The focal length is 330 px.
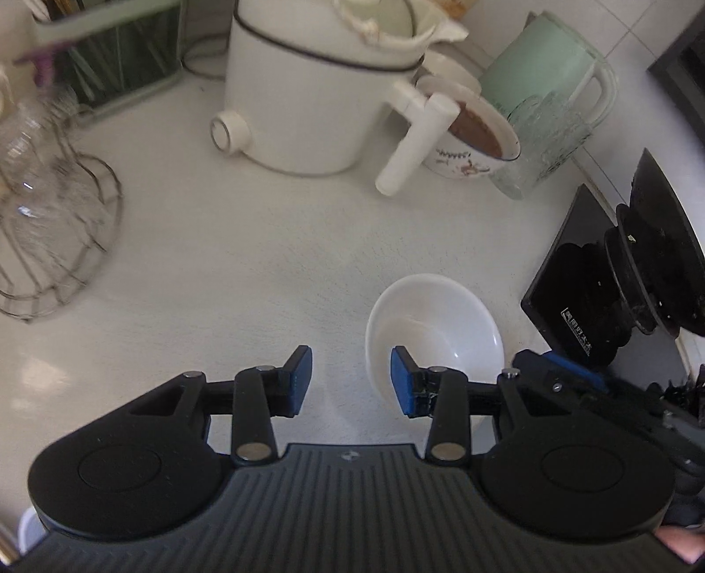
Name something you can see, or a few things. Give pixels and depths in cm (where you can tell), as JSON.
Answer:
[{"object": "white counter", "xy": [229, 273], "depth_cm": 24.3}, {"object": "black cooktop", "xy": [569, 309], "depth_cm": 35.6}, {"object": "empty white bowl", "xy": [434, 326], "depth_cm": 27.4}, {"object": "white electric pot", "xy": [317, 97], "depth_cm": 22.1}, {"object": "glass rack", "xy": [53, 229]}]

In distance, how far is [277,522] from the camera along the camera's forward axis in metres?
0.041

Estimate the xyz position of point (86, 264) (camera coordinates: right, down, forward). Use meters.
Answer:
(-0.211, -0.010, 0.198)

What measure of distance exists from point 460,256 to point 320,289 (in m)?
0.160

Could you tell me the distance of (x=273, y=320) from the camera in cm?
24.1

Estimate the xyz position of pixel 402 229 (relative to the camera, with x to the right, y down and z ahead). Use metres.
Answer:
(0.049, -0.047, 0.322)

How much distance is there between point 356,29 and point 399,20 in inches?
3.61

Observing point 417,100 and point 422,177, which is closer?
point 417,100

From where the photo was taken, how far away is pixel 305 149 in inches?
10.78

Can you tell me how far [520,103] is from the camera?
0.410 meters

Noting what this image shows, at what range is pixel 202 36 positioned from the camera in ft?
1.174

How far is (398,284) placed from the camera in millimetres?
232

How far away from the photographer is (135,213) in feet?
0.765

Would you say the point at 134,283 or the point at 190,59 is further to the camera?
the point at 190,59

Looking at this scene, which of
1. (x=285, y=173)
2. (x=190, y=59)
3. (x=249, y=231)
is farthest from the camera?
(x=190, y=59)

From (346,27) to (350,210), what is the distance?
173mm

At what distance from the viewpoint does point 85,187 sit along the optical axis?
220 millimetres

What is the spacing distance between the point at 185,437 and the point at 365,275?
0.765 feet
